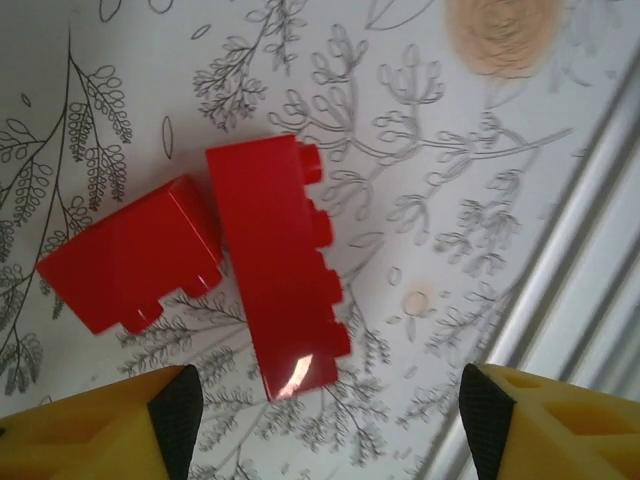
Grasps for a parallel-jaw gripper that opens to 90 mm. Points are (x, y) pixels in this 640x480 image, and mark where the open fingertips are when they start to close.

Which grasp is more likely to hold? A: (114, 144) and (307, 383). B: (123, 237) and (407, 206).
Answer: A

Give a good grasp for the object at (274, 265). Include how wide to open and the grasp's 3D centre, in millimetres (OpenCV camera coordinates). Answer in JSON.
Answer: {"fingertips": [[30, 283], [361, 259]], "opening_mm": 89, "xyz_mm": [-32, 8, 109]}

